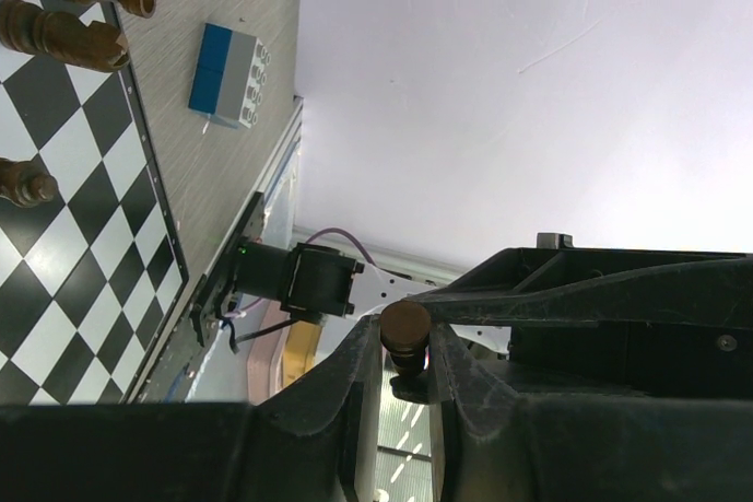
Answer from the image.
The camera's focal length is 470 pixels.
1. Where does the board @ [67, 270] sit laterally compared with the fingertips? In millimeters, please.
162 mm to the left
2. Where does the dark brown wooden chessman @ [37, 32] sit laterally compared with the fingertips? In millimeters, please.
123 mm to the left
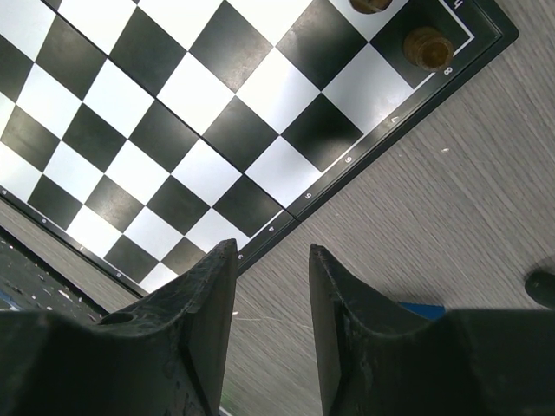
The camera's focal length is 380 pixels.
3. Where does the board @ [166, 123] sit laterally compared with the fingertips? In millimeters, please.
60 mm to the left
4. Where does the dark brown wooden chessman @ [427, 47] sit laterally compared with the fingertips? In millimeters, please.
61 mm to the right
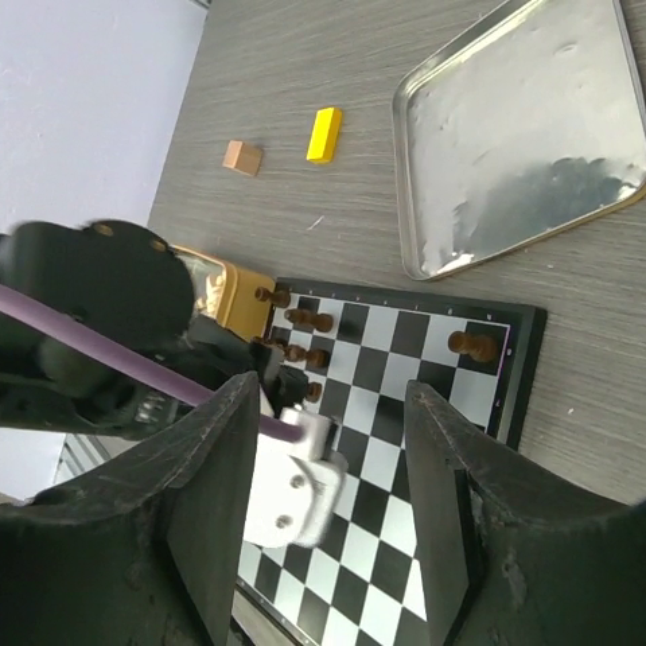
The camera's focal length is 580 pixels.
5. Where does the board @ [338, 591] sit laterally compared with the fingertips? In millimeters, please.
2 mm to the right
